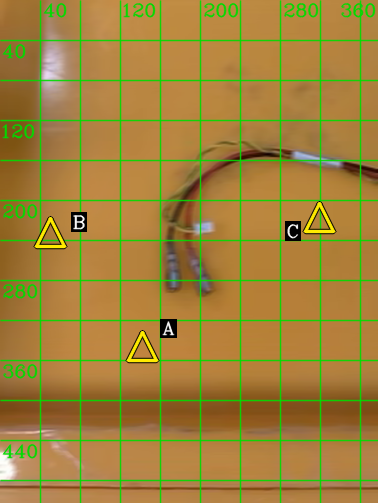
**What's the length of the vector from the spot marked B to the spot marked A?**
Best guess: 7.0 centimeters.

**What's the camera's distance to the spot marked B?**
Close to 25.2 centimeters.

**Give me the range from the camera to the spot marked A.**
The camera is 23.1 centimeters from the spot marked A.

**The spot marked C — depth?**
The depth is 23.8 centimeters.

